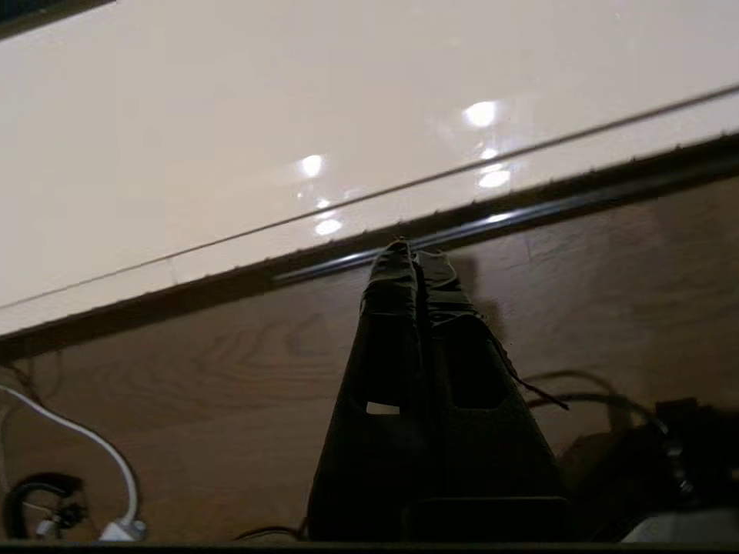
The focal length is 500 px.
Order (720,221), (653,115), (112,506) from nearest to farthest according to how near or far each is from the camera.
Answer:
(653,115), (720,221), (112,506)

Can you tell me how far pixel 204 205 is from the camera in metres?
0.297

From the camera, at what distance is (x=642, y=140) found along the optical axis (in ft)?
0.847

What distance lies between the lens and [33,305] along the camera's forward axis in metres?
0.314

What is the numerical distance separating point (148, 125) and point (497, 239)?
486 mm

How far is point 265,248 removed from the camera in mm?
294

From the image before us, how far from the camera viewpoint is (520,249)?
669 millimetres

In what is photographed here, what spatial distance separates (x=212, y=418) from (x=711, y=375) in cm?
71.9

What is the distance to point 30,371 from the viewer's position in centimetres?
86.8

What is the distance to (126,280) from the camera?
11.95 inches

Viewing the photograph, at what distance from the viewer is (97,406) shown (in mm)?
849

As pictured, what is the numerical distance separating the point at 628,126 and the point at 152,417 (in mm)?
816

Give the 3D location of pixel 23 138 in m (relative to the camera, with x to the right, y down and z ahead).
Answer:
(-0.219, -0.088, 0.316)

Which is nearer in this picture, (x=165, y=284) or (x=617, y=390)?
(x=165, y=284)

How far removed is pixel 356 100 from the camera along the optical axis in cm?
27.8

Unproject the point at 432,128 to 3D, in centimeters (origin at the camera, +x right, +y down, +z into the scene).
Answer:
(3.4, -8.0, 27.2)

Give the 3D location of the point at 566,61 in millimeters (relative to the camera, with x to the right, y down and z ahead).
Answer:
(101, -110, 259)

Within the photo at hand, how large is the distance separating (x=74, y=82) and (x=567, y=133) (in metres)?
0.291

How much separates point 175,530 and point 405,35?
88.7 cm

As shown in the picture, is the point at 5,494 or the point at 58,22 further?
the point at 5,494

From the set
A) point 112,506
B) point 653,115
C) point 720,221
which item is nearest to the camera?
point 653,115

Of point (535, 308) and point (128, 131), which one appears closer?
point (128, 131)

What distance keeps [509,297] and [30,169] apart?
55.1 cm
